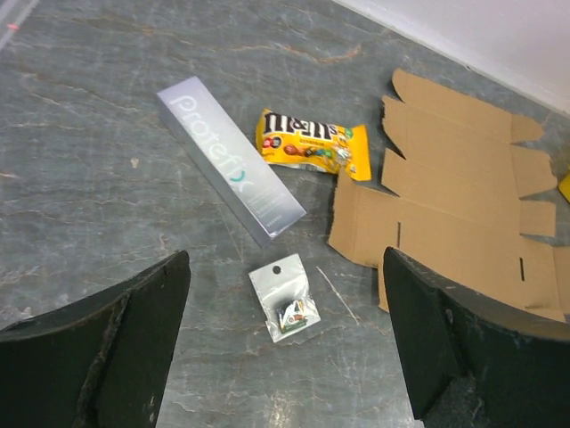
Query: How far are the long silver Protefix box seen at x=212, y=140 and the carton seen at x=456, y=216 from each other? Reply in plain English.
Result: The vector from the long silver Protefix box seen at x=212, y=140 to the carton seen at x=456, y=216 has a length of 30.1 cm.
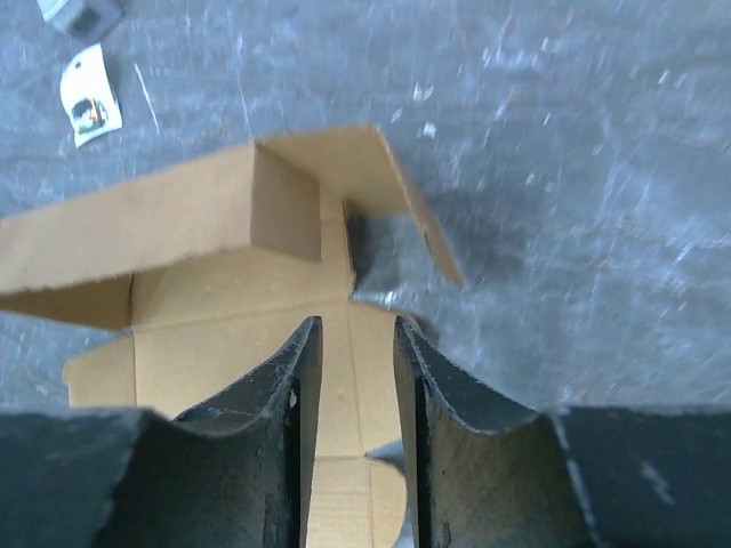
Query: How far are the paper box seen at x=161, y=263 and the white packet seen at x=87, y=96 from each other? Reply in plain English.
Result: The vector from the paper box seen at x=161, y=263 to the white packet seen at x=87, y=96 has a length of 24.9 cm.
